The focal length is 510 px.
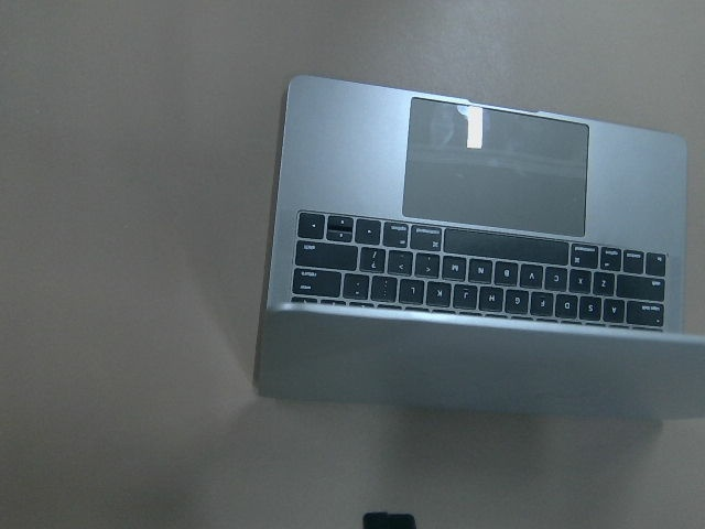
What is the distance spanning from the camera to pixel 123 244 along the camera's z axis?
0.326 metres

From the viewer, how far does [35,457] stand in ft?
1.016

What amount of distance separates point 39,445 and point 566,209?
1.250 ft

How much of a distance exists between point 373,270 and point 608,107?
225 millimetres

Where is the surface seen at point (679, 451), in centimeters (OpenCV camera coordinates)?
(24.4, 13.7, 38.1)

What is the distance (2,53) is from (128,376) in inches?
8.63

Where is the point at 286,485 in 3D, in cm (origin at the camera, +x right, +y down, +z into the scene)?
(-4.3, 14.2, 33.3)

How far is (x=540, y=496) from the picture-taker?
14.21 inches

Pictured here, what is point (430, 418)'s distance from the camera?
13.84 inches

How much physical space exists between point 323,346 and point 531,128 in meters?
0.270

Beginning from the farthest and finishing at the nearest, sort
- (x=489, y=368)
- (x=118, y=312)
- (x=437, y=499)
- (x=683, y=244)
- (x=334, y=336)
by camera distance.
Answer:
(x=683, y=244) → (x=437, y=499) → (x=118, y=312) → (x=489, y=368) → (x=334, y=336)

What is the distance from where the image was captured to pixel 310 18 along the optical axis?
1.171 feet

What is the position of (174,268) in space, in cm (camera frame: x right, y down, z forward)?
(-11.5, 0.1, 33.0)

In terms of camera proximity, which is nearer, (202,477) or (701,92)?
(202,477)

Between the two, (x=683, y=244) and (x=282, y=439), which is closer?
(x=282, y=439)

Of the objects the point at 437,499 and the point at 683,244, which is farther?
the point at 683,244

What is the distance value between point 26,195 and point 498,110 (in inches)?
12.54

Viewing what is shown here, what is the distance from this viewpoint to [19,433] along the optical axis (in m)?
0.309

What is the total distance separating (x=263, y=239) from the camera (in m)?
0.341

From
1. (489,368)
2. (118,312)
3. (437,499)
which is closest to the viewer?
(489,368)

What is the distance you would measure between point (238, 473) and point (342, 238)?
0.166m

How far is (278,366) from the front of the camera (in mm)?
217

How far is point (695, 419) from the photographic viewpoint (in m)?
0.386
